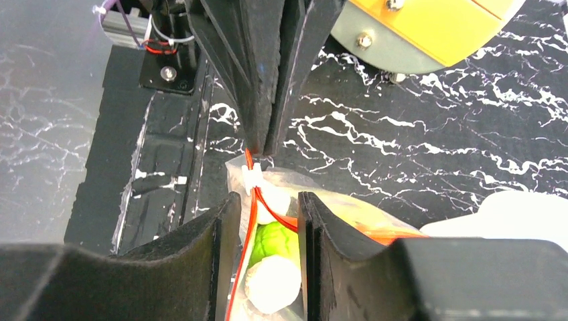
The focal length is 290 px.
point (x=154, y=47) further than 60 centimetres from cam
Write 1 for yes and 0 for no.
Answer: 0
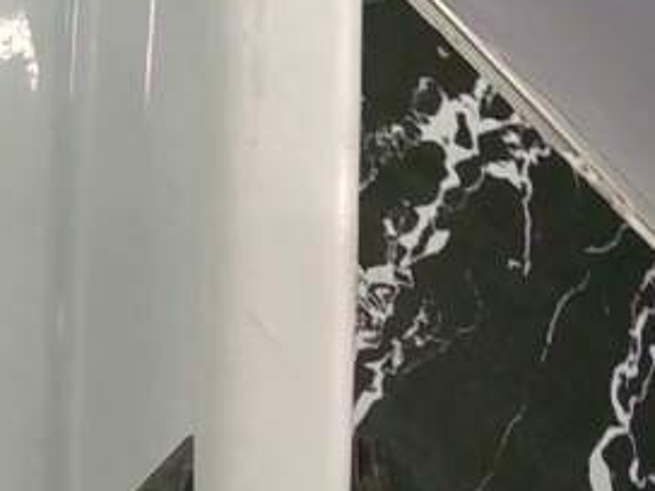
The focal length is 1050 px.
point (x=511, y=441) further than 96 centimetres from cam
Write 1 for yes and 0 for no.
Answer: 0
